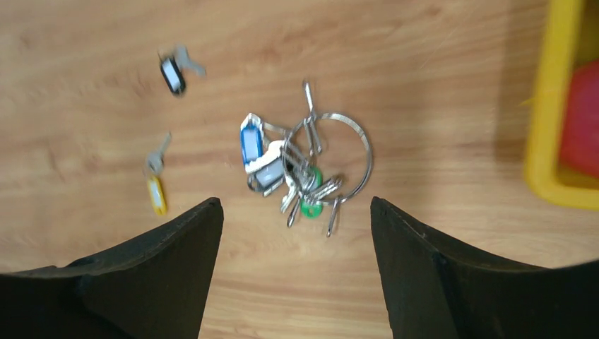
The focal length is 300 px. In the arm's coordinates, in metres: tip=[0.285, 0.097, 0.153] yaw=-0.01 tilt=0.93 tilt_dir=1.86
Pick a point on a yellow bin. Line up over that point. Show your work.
Yellow bin: pixel (566, 187)
Where the gripper would land: (348, 185)
Gap right in the image: about 0.138 m
Gap up in the image: about 0.005 m
Image right, in the arm's axes = (cos(yaw), sin(yaw)) = (cos(-0.01), sin(-0.01)) = (1.000, -0.010)
Image up, in the arm's axes = (-sin(yaw), cos(yaw)) = (0.010, 1.000)
Move = gap right * image right + gap up * image up = 0.138 * (1.000, -0.010) + 0.005 * (0.010, 1.000) = (0.138, 0.004) m
Target = tip + move = (0.285, 0.097) + (0.138, 0.004) = (0.423, 0.101) m
Length of the move = sqrt(0.138^2 + 0.004^2) = 0.138 m
Already lined up (within 0.02 m)? 0.138 >= 0.02, so no
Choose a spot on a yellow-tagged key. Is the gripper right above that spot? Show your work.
Yellow-tagged key: pixel (155, 187)
Where the gripper would land: (348, 185)
Gap right in the image: about -0.229 m
Gap up in the image: about -0.005 m
Image right, in the arm's axes = (cos(yaw), sin(yaw)) = (cos(-0.01), sin(-0.01)) = (1.000, -0.010)
Image up, in the arm's axes = (-sin(yaw), cos(yaw)) = (0.010, 1.000)
Move = gap right * image right + gap up * image up = -0.229 * (1.000, -0.010) + (-0.005) * (0.010, 1.000) = (-0.229, -0.003) m
Target = tip + move = (0.285, 0.097) + (-0.229, -0.003) = (0.056, 0.094) m
Length of the move = sqrt((-0.229)^2 + (-0.003)^2) = 0.229 m
Lined up (within 0.02 m)? 0.229 >= 0.02, so no
